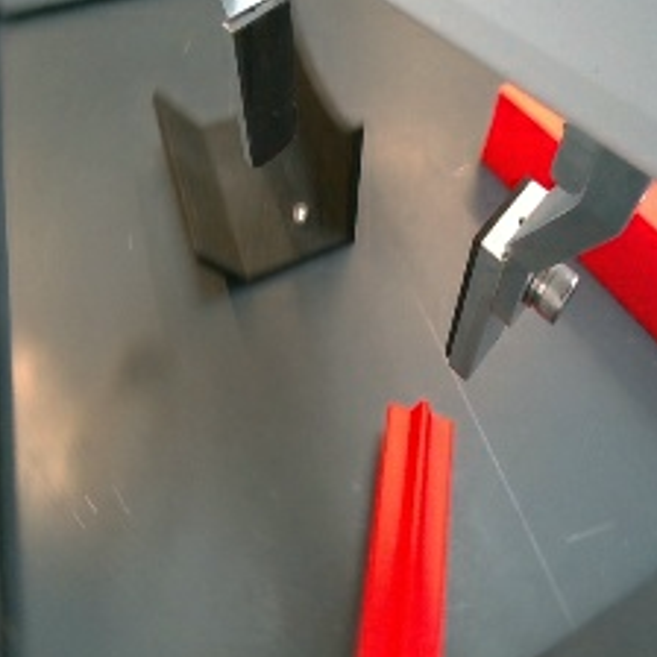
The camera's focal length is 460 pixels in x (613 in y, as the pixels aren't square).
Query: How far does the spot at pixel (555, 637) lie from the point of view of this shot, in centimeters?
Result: 21.8 centimeters
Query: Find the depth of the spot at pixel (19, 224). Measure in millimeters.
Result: 316 millimeters
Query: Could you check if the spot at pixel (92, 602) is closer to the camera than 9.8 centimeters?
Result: Nope
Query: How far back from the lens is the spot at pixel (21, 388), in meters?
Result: 0.266 meters
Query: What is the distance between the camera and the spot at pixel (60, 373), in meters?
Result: 0.271 meters
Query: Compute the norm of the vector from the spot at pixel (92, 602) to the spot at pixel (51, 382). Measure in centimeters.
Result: 10.1 centimeters
